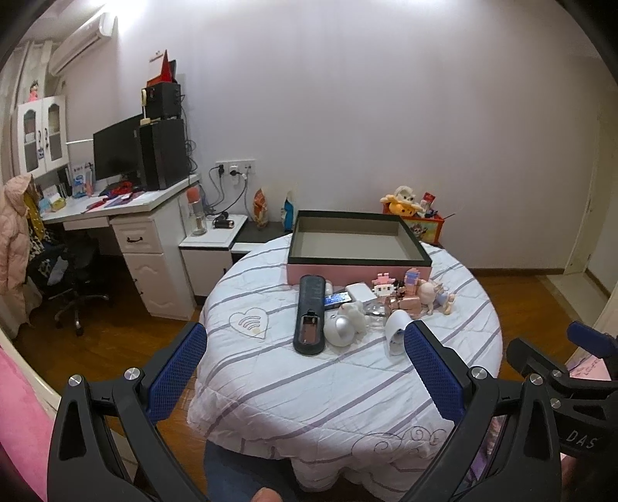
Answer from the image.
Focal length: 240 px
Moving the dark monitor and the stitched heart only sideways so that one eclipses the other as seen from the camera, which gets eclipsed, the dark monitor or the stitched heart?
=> The dark monitor.
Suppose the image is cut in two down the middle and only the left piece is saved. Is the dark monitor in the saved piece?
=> Yes.
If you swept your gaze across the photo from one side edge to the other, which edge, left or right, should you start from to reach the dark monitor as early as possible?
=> Left.
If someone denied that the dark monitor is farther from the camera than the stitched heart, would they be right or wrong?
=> Wrong.
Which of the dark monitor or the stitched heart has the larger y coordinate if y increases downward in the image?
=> The stitched heart.
